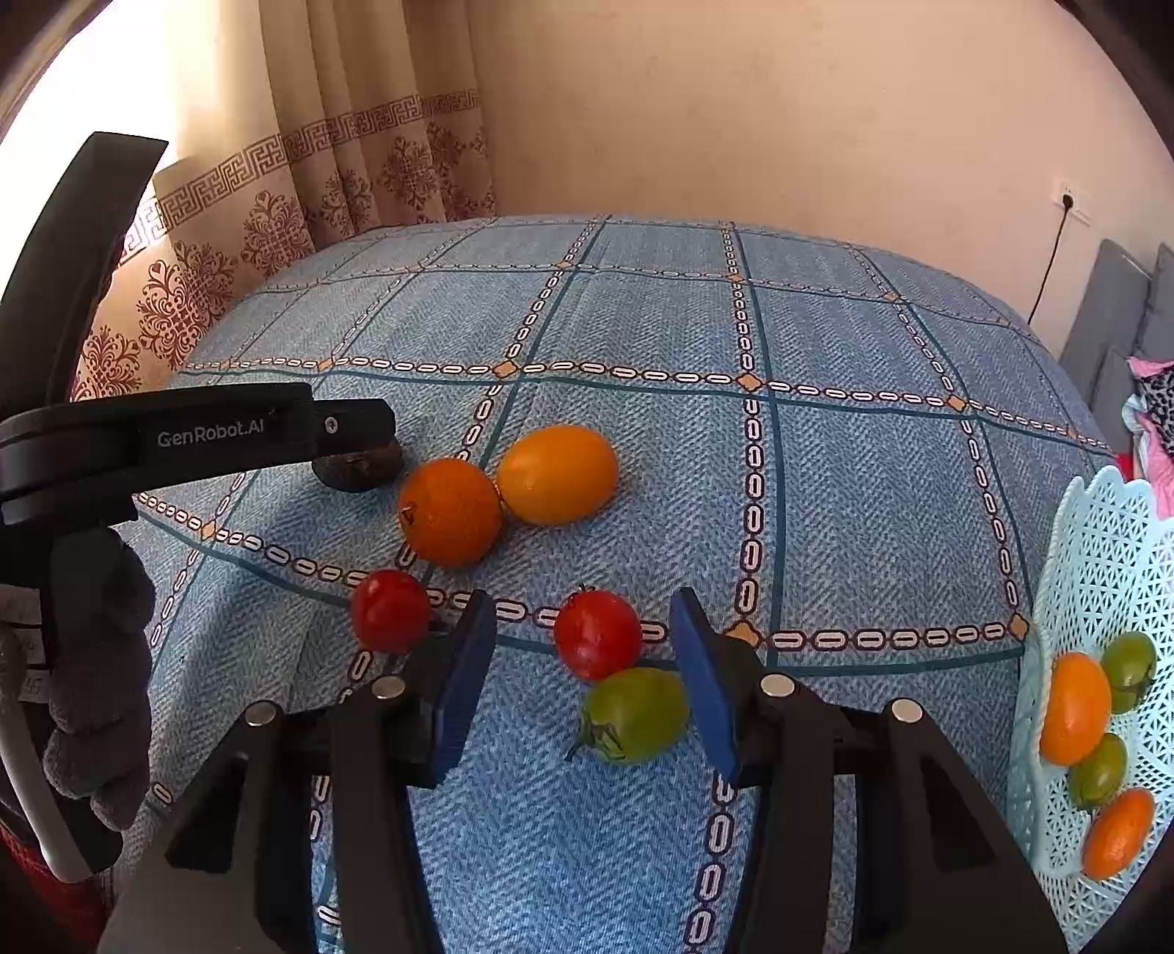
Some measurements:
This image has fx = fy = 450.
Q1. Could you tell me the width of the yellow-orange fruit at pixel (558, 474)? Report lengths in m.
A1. I'd put it at 0.044 metres.

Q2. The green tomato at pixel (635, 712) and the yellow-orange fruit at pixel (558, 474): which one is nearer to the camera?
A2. The green tomato is closer.

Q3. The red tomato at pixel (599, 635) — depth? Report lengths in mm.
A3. I'd say 120 millimetres.

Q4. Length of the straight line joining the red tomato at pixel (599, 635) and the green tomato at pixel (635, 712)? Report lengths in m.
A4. Straight line: 0.025 metres.

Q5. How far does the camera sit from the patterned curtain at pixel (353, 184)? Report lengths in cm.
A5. The patterned curtain at pixel (353, 184) sits about 50.1 centimetres away.

